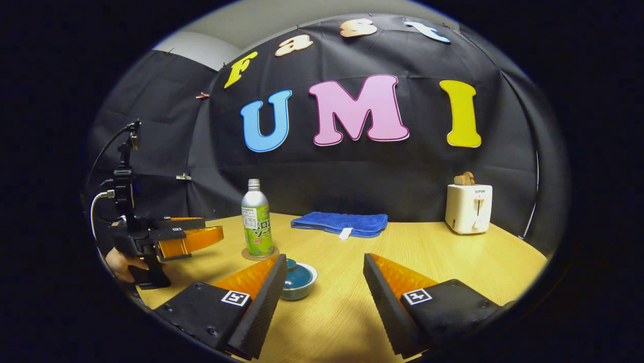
Looking at this photo, what's the depth of the bottle near <257, 223>?
A: 66.9 centimetres
B: 47.3 centimetres
C: 33.5 centimetres
D: 23.7 centimetres
C
Looking at this photo, what's the depth of the point at <352, 71>?
A: 17.1 centimetres
B: 31.3 centimetres
C: 57.5 centimetres
C
Looking at this photo, what's the depth of the teacup near <300, 281>?
A: 54.6 centimetres
B: 19.3 centimetres
C: 32.4 centimetres
B
Looking at this photo, what's the depth of the point at <358, 176>?
A: 32.0 centimetres
B: 15.7 centimetres
C: 132.7 centimetres
D: 65.2 centimetres
D
Looking at this photo, what's the depth of the point at <352, 214>?
A: 32.3 centimetres
B: 14.9 centimetres
C: 70.1 centimetres
C
Looking at this photo, what's the depth of the point at <441, 86>?
A: 26.9 centimetres
B: 63.7 centimetres
C: 17.5 centimetres
D: 41.4 centimetres
D
